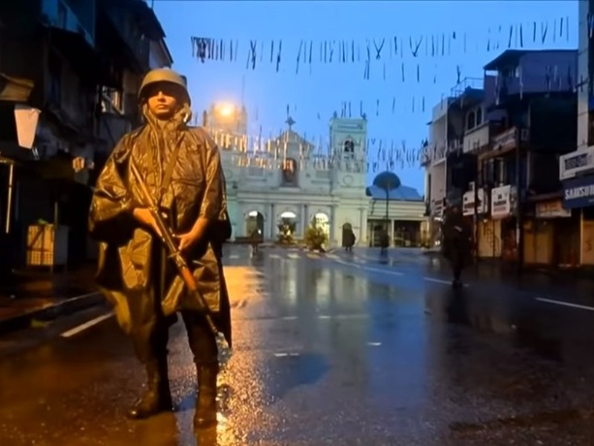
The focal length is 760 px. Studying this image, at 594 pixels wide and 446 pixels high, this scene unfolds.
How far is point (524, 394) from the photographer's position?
5488mm

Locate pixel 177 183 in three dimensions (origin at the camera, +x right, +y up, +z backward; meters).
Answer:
(-0.71, 0.23, -4.54)

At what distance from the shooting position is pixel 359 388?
573 centimetres

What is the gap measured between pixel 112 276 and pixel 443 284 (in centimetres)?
1361

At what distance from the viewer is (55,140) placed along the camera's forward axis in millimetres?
18101

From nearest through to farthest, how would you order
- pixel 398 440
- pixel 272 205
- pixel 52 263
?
pixel 398 440 → pixel 52 263 → pixel 272 205

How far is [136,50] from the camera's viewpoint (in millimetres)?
32372

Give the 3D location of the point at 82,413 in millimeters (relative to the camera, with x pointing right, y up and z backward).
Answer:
(-1394, -1240, -4974)

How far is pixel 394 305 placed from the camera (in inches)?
486

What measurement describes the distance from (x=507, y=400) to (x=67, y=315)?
25.8 ft

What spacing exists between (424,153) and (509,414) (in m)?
44.2

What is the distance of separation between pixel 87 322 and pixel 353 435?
22.6ft

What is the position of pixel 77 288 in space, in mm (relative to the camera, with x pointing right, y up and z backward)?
(-4149, -1234, -14417)

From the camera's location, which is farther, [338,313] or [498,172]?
[498,172]

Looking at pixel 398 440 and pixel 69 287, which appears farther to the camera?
pixel 69 287

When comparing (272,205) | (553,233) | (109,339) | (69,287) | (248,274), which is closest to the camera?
(109,339)

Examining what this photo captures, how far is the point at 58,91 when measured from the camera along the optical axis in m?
20.0

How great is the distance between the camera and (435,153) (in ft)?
179

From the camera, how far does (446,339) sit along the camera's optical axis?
836 cm

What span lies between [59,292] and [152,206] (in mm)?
9679

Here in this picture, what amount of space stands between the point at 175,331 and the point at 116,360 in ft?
7.05

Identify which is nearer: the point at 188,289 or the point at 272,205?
the point at 188,289

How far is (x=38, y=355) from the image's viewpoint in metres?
7.59
